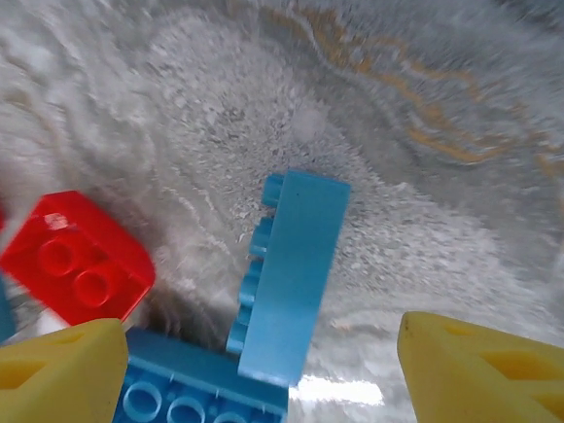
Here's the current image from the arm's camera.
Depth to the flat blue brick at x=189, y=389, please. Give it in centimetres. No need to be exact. Relative to the camera, the flat blue brick at x=189, y=389 sits at a depth of 13 cm.
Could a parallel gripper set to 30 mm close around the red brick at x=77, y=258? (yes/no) no
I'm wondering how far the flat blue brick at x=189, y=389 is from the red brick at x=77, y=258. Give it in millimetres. As the crow flies, the red brick at x=77, y=258 to the flat blue brick at x=189, y=389 is 59 mm.
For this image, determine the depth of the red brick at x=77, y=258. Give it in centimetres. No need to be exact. From where the picture was taken, the red brick at x=77, y=258 is about 13 cm away.
